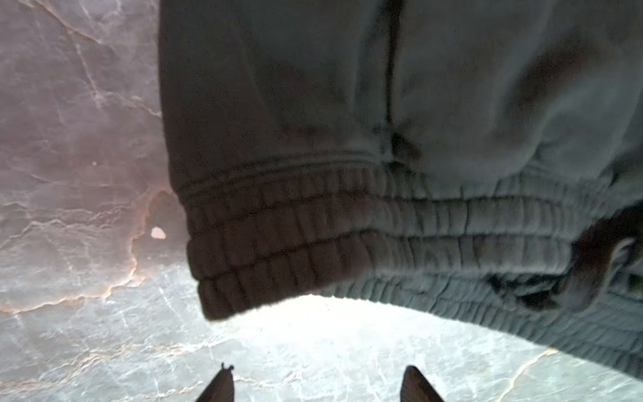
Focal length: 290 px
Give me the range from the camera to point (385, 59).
~11.3 centimetres
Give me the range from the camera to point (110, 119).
~12.8 centimetres
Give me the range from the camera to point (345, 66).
~11.0 centimetres
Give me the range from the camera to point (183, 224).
~14.1 centimetres
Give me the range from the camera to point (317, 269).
~9.7 centimetres
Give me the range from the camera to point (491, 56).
~11.3 centimetres
